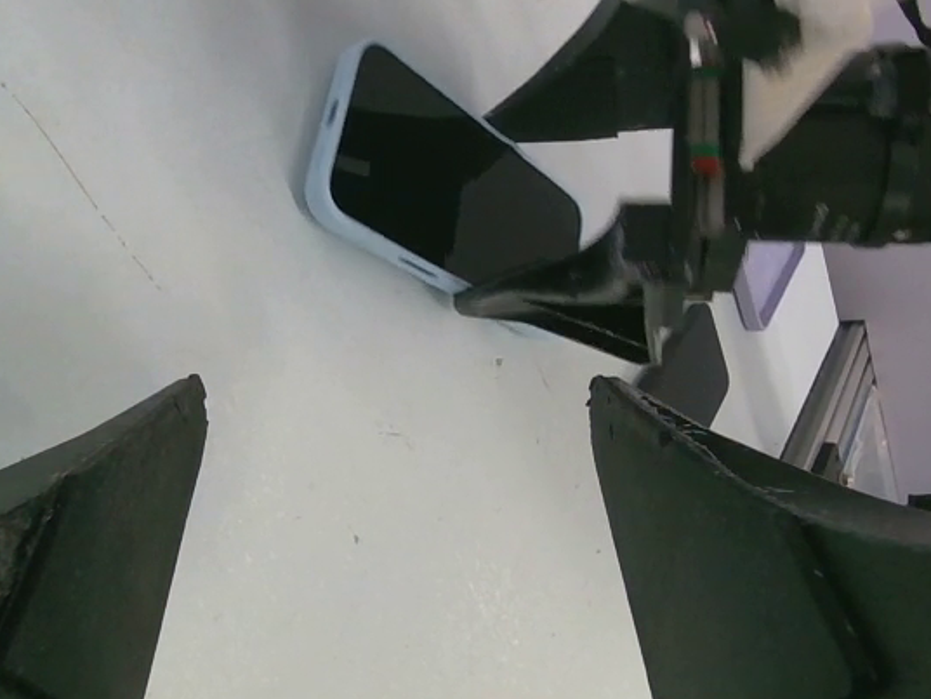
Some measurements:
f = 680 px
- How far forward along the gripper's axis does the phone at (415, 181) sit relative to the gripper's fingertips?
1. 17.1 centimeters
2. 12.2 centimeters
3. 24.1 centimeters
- 2
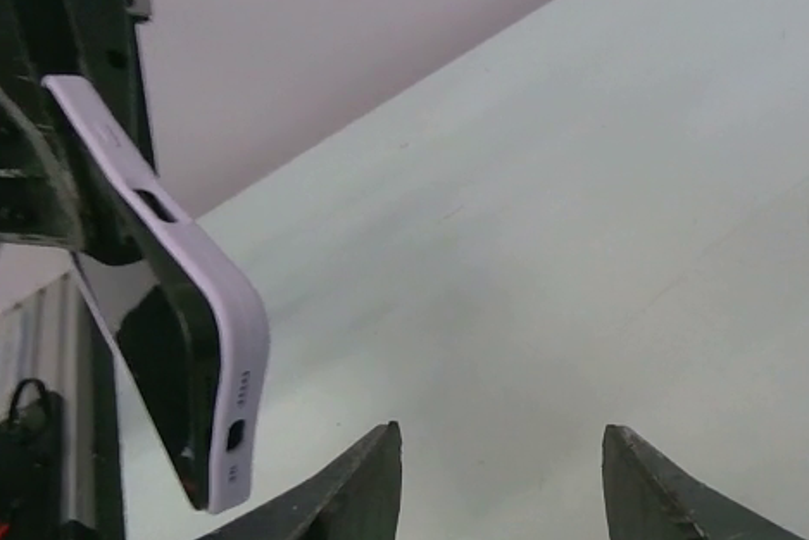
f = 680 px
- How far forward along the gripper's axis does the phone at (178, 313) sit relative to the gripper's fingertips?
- 2.1 centimeters
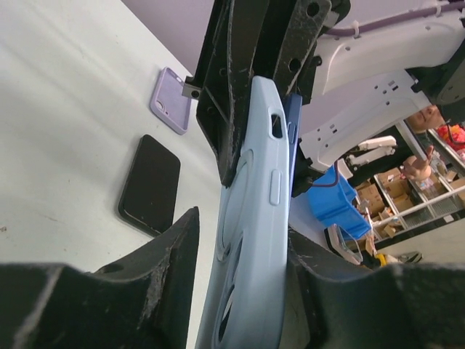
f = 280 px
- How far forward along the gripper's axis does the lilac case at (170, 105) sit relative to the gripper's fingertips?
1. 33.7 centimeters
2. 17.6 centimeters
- 1
